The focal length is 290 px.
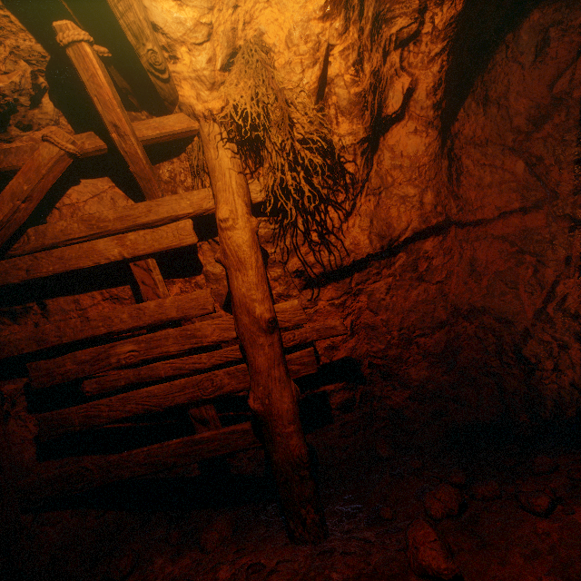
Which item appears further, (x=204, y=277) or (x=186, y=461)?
(x=204, y=277)

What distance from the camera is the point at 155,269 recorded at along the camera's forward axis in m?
2.91

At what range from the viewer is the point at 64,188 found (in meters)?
3.06

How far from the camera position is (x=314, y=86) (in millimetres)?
2613

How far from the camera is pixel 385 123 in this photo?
10.4ft

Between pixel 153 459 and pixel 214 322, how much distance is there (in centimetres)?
137

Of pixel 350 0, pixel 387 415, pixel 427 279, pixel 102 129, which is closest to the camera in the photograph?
pixel 350 0

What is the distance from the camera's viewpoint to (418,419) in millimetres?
3504

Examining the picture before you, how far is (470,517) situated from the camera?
2.40 m

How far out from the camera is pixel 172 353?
2.79 metres

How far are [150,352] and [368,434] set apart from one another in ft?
8.71

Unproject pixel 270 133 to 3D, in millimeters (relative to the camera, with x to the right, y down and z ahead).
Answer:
(-166, -1275, 2365)

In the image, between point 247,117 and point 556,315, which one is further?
point 556,315

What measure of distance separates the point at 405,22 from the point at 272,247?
2.38 metres

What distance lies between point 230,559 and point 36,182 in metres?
3.61

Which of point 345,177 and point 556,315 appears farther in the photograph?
point 556,315

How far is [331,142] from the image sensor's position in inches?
110

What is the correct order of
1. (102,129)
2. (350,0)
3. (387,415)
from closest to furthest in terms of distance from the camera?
(350,0)
(102,129)
(387,415)

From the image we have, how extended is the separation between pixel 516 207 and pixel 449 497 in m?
3.23

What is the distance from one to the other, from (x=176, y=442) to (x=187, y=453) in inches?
5.6

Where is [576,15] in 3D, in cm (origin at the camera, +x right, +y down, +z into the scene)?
(302, -291, 308)

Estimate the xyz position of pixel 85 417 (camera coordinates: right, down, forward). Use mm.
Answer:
(-1913, 1184, 2715)

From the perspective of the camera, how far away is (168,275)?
3289 mm
